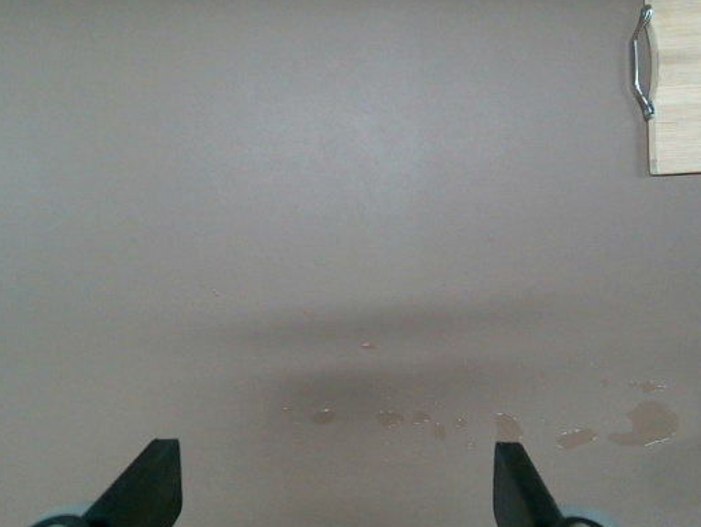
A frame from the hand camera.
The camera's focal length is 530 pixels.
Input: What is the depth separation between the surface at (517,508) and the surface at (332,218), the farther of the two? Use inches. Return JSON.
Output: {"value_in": 18.0}
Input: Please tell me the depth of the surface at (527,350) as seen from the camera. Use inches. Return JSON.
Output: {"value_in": 23.0}
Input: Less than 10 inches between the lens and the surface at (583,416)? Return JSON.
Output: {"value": false}
